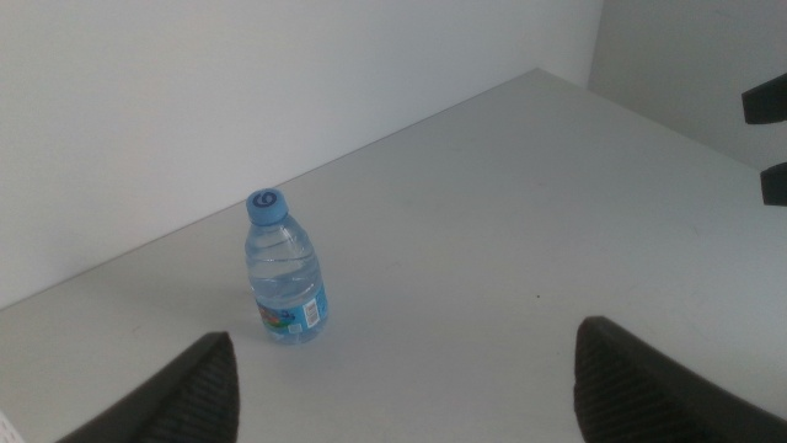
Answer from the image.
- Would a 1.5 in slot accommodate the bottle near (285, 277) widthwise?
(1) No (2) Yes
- 1
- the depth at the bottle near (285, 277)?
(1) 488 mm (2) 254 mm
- 1
